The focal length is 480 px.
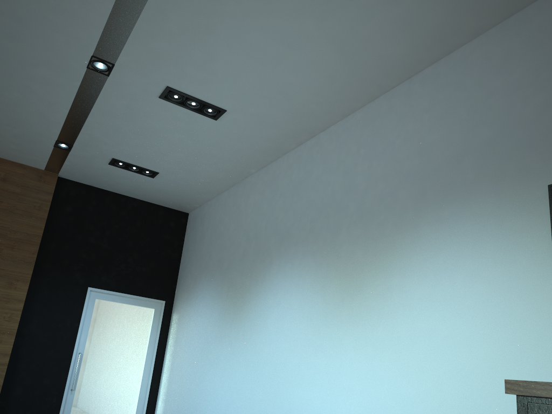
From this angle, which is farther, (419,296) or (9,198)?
(9,198)

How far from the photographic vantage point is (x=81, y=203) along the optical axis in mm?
7301

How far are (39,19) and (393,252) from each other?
3417 mm

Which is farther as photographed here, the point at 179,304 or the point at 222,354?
the point at 179,304

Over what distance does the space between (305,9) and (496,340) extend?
102 inches

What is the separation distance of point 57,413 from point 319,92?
554 centimetres

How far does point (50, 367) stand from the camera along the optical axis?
6.63 metres

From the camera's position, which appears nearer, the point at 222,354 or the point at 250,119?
the point at 250,119

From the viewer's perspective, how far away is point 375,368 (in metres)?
3.59

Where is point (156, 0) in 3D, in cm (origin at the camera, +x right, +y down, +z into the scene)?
(-89, -170, 354)

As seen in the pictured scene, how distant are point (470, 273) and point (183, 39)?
9.39 ft

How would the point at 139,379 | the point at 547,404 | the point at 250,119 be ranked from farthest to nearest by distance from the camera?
the point at 139,379, the point at 250,119, the point at 547,404

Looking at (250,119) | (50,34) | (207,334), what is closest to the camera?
(50,34)

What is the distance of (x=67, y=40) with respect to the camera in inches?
161

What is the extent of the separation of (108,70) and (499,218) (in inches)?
142

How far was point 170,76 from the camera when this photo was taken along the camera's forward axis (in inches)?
175

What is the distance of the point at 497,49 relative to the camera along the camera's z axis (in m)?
3.36

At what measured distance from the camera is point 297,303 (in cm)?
470

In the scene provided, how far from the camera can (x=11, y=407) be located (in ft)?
20.7

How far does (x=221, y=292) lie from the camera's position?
6276 millimetres

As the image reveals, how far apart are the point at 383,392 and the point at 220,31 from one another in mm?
3032

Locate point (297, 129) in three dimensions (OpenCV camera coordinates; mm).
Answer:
(234, -1071, 5114)

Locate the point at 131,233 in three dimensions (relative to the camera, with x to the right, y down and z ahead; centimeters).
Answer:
(-230, 7, 762)
